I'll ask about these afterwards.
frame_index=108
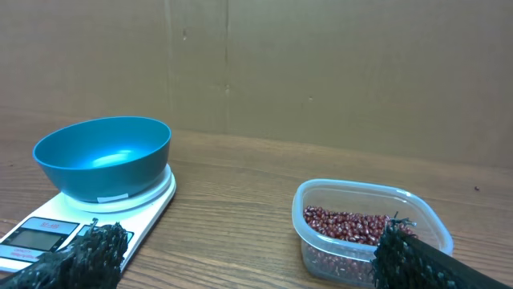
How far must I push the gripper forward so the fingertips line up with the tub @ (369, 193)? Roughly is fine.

Roughly 21 cm ahead of the tips.

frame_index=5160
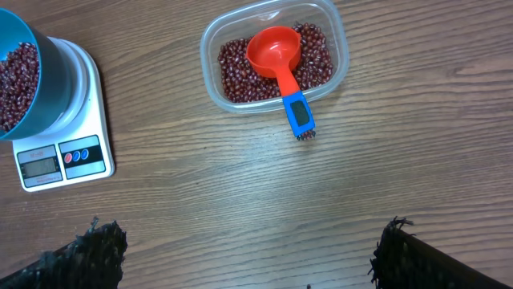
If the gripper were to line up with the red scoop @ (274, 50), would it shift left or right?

Right, as far as I can tell.

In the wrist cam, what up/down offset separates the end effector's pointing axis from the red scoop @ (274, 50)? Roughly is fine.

Moving 4 cm up aligns it.

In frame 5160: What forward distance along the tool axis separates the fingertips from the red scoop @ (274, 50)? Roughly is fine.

Roughly 28 cm ahead of the tips.

